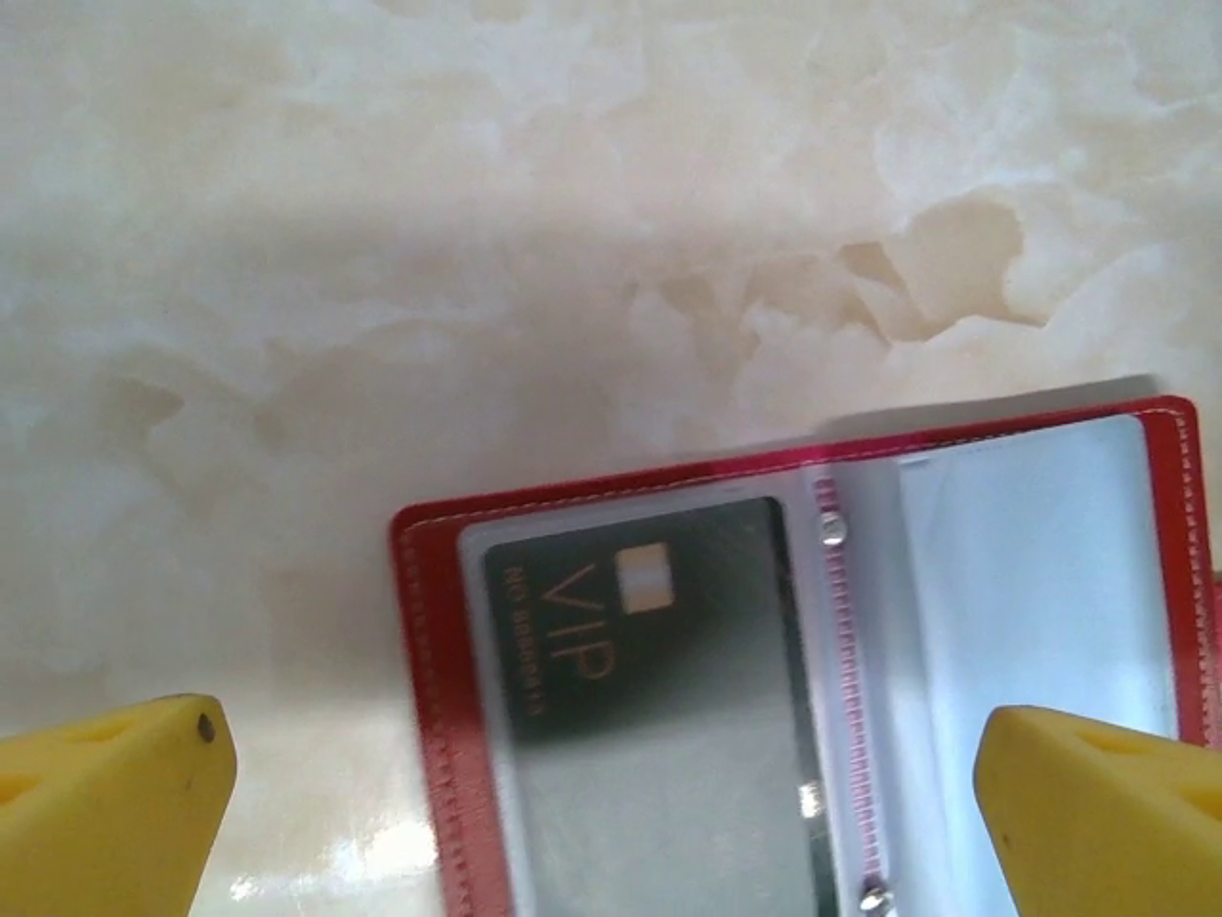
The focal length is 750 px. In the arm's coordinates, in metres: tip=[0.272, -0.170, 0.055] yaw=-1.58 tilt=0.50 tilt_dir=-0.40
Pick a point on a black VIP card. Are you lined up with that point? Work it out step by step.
Black VIP card: pixel (646, 631)
Going straight down, the gripper lands at: (556, 656)
Offset right in the image ≈ 0.017 m
Offset up in the image ≈ 0.004 m
Image right, in the arm's axes = (cos(yaw), sin(yaw)) = (cos(-1.58), sin(-1.58)) = (-0.009, -1.000)
Image up, in the arm's axes = (-sin(yaw), cos(yaw)) = (1.000, -0.009)
Move = offset right × image right + offset up × image up = 0.017 × (-0.009, -1.000) + 0.004 × (1.000, -0.009) = (0.004, -0.017) m
Goal = tip + move = (0.272, -0.170) + (0.004, -0.017) = (0.276, -0.187) m
Length of the move = √(0.004² + (-0.017)²) = 0.017 m
Lined up (within 0.02 m)? 0.017 < 0.02, so yes
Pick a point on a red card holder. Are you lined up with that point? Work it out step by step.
Red card holder: pixel (426, 533)
Going straight down, the gripper lands at: (556, 656)
Offset right in the image ≈ -0.023 m
Offset up in the image ≈ 0.022 m
Image right, in the arm's axes = (cos(yaw), sin(yaw)) = (cos(-1.58), sin(-1.58)) = (-0.009, -1.000)
Image up, in the arm's axes = (-sin(yaw), cos(yaw)) = (1.000, -0.009)
Move = offset right × image right + offset up × image up = -0.023 × (-0.009, -1.000) + 0.022 × (1.000, -0.009) = (0.022, 0.023) m
Goal = tip + move = (0.272, -0.170) + (0.022, 0.023) = (0.294, -0.147) m
Length of the move = √(0.022² + 0.023²) = 0.032 m
Lined up (within 0.02 m)? 0.032 ≥ 0.02, so no
